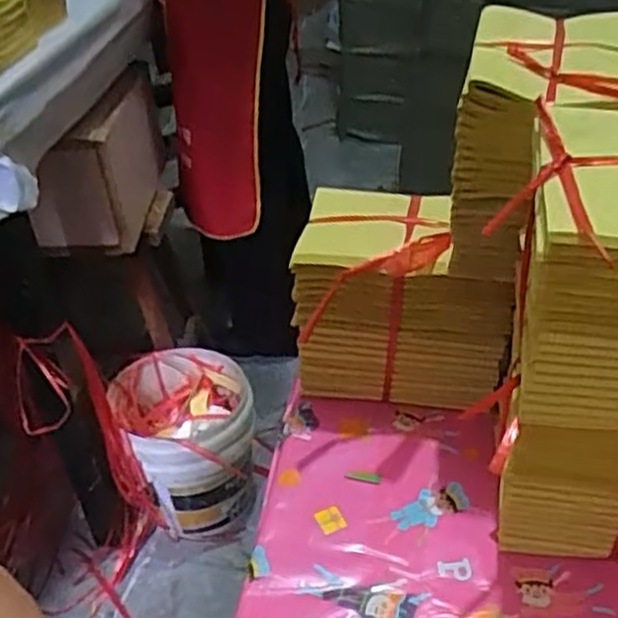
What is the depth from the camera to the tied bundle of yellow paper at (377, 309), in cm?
61.5
